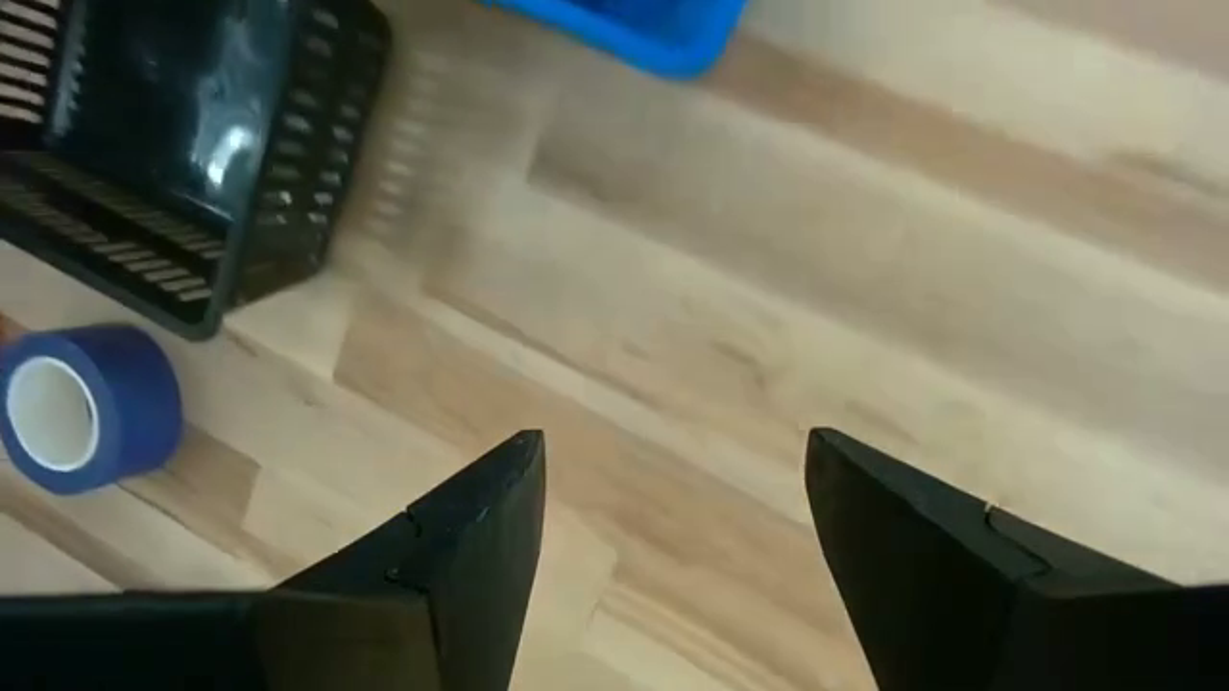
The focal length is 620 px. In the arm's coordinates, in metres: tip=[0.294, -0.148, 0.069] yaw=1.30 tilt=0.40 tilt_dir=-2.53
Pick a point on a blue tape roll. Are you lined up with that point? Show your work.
Blue tape roll: pixel (91, 421)
Going straight down, the gripper lands at: (745, 384)
Offset right in the image: about -0.226 m
Offset up in the image: about -0.020 m
Image right, in the arm's axes = (cos(yaw), sin(yaw)) = (cos(1.30), sin(1.30)) = (0.267, 0.964)
Image up, in the arm's axes = (-sin(yaw), cos(yaw)) = (-0.964, 0.267)
Move = offset right * image right + offset up * image up = -0.226 * (0.267, 0.964) + (-0.020) * (-0.964, 0.267) = (-0.041, -0.223) m
Target = tip + move = (0.294, -0.148) + (-0.041, -0.223) = (0.253, -0.371) m
Distance to move = sqrt((-0.041)^2 + (-0.223)^2) = 0.227 m
Lined up (within 0.02 m)? 0.227 >= 0.02, so no
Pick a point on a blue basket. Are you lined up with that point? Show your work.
Blue basket: pixel (676, 45)
Going straight down, the gripper lands at: (745, 384)
Offset right in the image: about -0.007 m
Offset up in the image: about 0.075 m
Image right, in the arm's axes = (cos(yaw), sin(yaw)) = (cos(1.30), sin(1.30)) = (0.267, 0.964)
Image up, in the arm's axes = (-sin(yaw), cos(yaw)) = (-0.964, 0.267)
Move = offset right * image right + offset up * image up = -0.007 * (0.267, 0.964) + 0.075 * (-0.964, 0.267) = (-0.074, 0.013) m
Target = tip + move = (0.294, -0.148) + (-0.074, 0.013) = (0.220, -0.135) m
Distance to move = sqrt((-0.074)^2 + 0.013^2) = 0.075 m
Lined up (within 0.02 m)? 0.075 >= 0.02, so no
